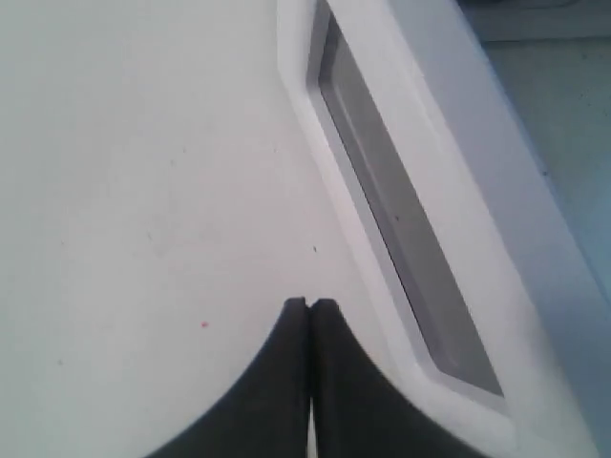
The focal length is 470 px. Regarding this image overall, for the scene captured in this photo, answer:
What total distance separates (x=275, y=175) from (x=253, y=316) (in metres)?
0.13

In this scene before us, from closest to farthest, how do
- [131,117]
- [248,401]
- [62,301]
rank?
[248,401] → [62,301] → [131,117]

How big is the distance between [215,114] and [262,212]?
10.5cm

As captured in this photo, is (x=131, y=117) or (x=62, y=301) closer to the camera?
(x=62, y=301)

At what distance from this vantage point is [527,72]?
0.48 m

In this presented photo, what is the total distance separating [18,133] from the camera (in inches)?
16.42

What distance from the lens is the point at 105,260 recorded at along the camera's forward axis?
0.40m

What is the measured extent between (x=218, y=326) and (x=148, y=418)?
84 millimetres

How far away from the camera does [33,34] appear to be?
17.48 inches

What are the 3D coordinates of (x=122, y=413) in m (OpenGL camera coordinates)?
(-0.140, -0.159, -0.367)

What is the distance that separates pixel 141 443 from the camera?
36.3 cm

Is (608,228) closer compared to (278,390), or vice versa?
(278,390)

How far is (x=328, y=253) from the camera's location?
1.366 feet

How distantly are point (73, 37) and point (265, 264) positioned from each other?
11.10 inches

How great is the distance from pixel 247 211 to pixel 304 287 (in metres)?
0.08

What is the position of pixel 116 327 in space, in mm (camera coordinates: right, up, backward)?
(-151, -97, -382)

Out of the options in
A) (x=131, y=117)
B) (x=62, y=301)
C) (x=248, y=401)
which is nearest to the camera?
(x=248, y=401)

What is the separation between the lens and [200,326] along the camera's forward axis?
0.39 metres

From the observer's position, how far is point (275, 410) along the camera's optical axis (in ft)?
0.23

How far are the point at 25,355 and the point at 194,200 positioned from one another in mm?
177

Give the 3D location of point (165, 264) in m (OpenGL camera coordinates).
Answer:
(-0.117, -0.048, -0.399)

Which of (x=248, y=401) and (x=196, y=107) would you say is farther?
(x=196, y=107)

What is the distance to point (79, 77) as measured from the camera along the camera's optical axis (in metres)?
0.44
